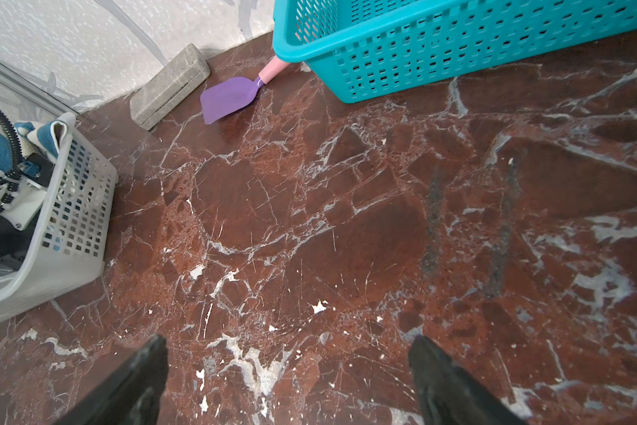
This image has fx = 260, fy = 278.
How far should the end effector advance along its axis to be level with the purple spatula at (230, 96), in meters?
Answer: 0.346 m.
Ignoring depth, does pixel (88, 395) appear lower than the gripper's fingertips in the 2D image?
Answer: Yes.
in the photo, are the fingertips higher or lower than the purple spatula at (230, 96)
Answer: Lower.
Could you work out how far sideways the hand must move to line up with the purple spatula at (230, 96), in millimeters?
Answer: 78 mm left.
